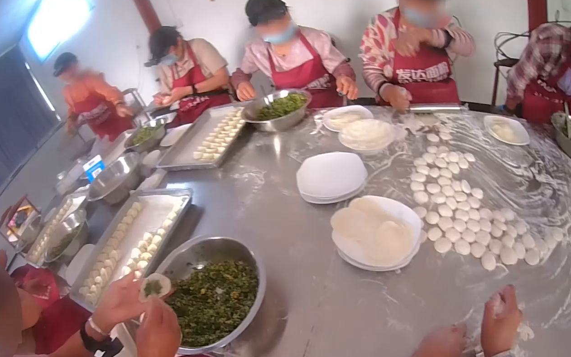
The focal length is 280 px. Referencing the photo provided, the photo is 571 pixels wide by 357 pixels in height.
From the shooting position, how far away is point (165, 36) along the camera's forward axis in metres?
1.242

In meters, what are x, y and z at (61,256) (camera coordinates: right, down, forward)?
(-0.864, 0.259, 0.779)

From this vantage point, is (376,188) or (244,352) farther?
(376,188)

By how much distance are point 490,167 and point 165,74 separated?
1639 millimetres

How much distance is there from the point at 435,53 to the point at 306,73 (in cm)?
53.1

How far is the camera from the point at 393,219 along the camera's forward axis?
54.8cm

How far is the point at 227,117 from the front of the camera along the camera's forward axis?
3.915 feet

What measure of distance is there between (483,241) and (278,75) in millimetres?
963

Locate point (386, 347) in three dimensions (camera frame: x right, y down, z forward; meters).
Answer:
(0.184, 0.288, 0.398)

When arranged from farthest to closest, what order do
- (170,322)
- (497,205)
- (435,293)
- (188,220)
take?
(188,220), (497,205), (435,293), (170,322)

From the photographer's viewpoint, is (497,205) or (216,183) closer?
(497,205)

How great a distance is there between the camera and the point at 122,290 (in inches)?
17.70

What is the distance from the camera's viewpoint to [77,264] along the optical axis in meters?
0.776

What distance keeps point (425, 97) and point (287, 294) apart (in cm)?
88.1

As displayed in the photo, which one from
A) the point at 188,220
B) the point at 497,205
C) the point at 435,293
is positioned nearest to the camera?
the point at 435,293

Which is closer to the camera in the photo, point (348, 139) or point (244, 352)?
point (244, 352)

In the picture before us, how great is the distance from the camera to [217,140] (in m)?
1.073

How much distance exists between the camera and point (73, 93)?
140.4 centimetres

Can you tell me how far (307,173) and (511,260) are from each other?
55.1 centimetres

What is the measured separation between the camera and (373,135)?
0.812 metres

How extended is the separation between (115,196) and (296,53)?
96.5cm

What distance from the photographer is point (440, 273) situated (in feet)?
1.544

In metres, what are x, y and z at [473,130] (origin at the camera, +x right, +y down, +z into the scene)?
(0.611, -0.185, 0.751)
